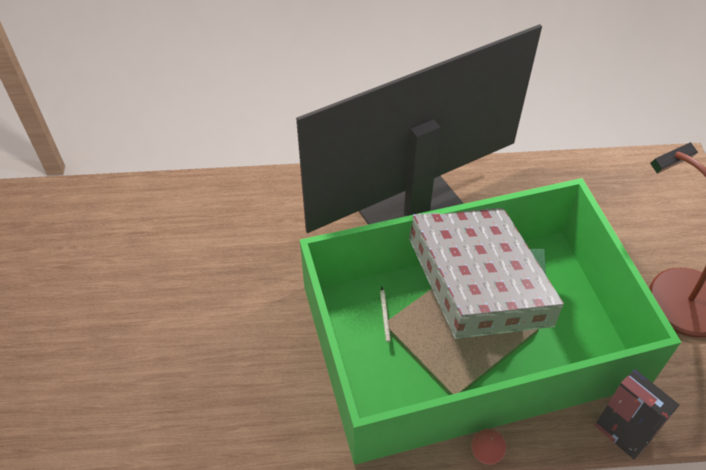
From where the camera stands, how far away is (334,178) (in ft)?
4.960

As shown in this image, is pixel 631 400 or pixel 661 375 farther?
pixel 661 375

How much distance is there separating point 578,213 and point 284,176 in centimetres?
67.6

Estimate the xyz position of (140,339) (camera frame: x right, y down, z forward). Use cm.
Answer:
(-43.1, 21.2, 155.0)

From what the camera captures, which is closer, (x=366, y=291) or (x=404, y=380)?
(x=404, y=380)

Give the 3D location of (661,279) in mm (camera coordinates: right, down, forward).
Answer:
(651, 94, 1614)

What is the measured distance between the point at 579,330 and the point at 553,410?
0.192m

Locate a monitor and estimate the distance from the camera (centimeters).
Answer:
[412,134], 151.7 centimeters

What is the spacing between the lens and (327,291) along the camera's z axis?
63.55 inches

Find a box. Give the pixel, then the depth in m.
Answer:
(483, 273), 1.399 m

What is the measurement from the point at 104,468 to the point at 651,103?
2347 mm

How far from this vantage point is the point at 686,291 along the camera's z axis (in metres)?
1.595

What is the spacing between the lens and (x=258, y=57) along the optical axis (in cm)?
302.9

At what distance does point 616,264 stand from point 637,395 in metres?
0.304

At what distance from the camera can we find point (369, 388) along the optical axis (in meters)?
1.481

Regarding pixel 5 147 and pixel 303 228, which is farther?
pixel 5 147

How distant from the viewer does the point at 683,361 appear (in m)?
1.517

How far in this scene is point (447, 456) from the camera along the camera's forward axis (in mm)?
1402

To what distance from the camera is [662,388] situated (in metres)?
1.483
